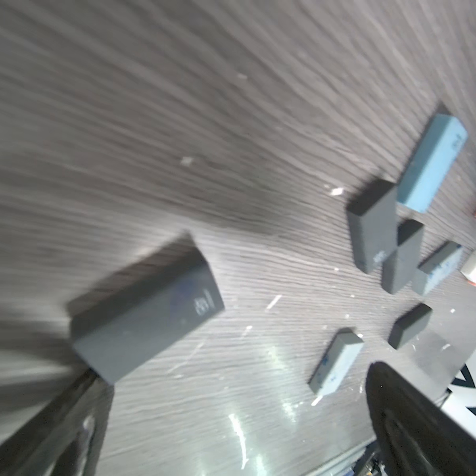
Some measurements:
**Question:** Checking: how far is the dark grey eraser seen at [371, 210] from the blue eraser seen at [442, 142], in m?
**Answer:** roughly 0.050 meters

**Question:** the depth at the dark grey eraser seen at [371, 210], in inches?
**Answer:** roughly 4.7 inches

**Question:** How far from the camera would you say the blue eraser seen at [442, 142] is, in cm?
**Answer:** roughly 12.8 centimeters

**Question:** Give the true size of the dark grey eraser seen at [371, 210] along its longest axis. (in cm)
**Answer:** roughly 4.7 centimeters

